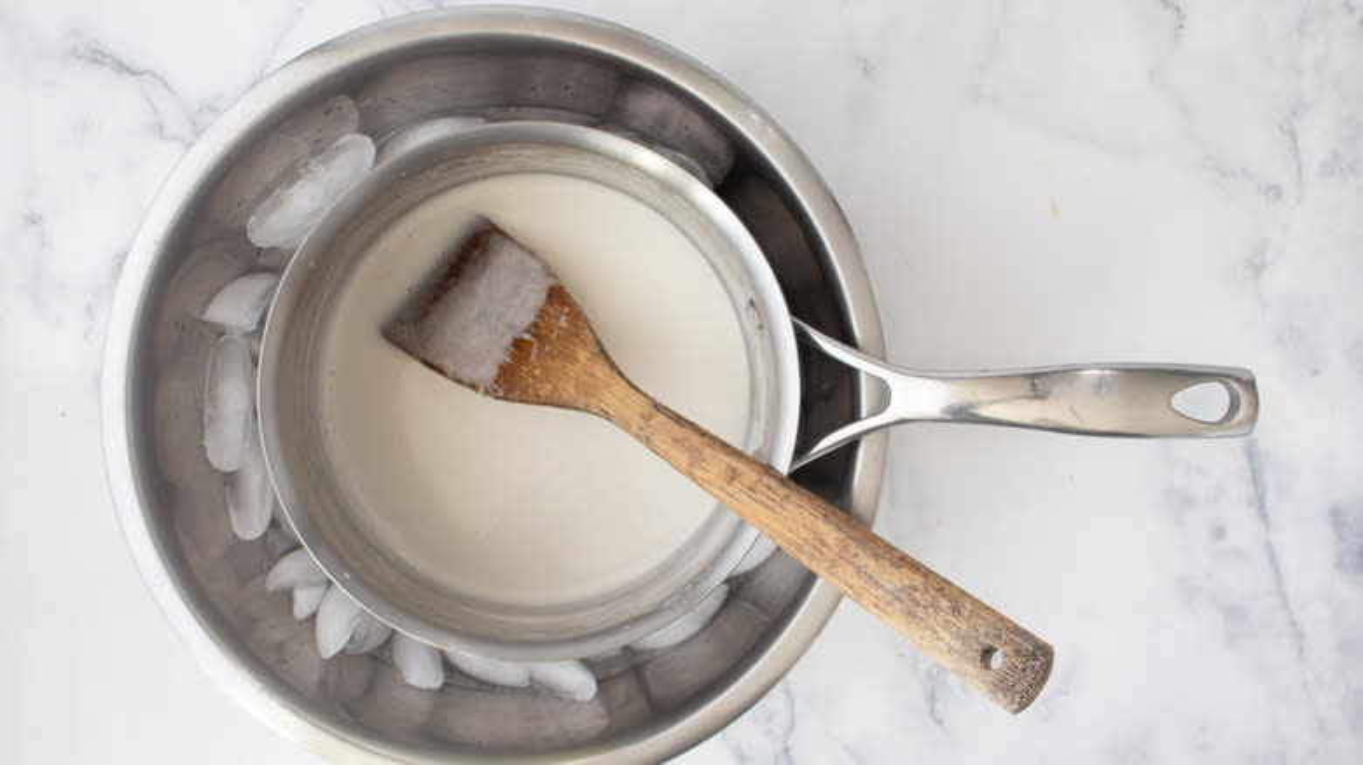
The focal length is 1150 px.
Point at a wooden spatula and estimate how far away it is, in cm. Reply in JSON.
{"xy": [574, 371], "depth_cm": 44.9}
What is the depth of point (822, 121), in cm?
51.9
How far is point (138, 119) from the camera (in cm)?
51.6
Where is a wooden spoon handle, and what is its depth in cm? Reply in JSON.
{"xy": [850, 558], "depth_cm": 37.7}
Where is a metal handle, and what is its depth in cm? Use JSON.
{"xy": [1044, 397], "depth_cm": 40.9}
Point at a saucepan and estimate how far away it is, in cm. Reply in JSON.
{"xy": [769, 395], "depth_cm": 47.0}
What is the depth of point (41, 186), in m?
0.516
